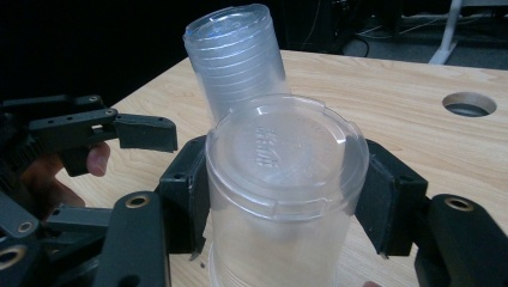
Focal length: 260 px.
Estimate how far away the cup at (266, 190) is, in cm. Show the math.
Actual size ≈ 4.4 cm
Endpoints: (210, 190), (360, 190)
Size in pixels = 360 - 210 = 150 px
Distance = focal length × actual size / size in pixels = 260 × 4.4 / 150 = 7.6 cm
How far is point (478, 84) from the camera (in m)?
0.33
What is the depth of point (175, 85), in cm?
53.0
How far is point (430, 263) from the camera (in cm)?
6.4
